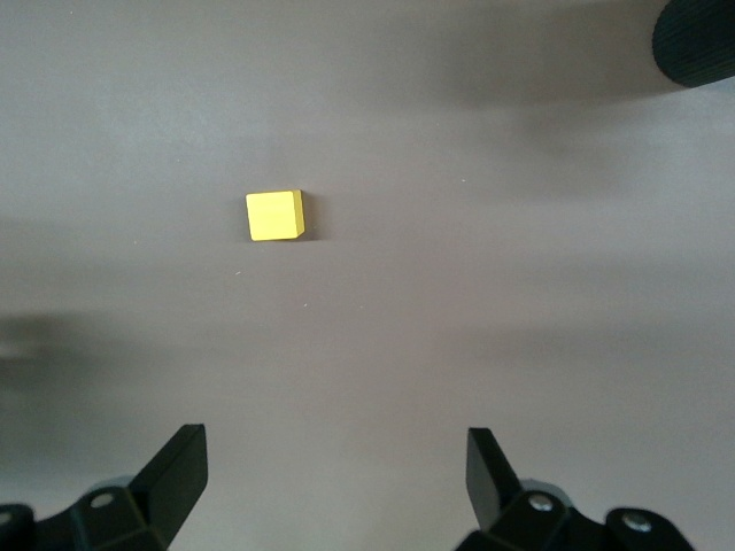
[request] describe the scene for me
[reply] A small yellow block sits on a plain grey surface, left of centre in the upper half of the view. Two black gripper fingers reach in from the bottom corners, and a dark ridged object is partly visible at the top right. Soft shadows fall across the surface.
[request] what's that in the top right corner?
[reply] It's a dark, rounded object with a finely ridged surface, partly cut off by the edge of the frame.
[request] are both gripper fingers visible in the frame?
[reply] Yes, one finger shows at the bottom left and the other at the bottom right.
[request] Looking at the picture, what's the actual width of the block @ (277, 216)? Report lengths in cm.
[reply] Roughly 5.5 cm.
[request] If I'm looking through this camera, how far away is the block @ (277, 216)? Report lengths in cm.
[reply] Roughly 46.3 cm.
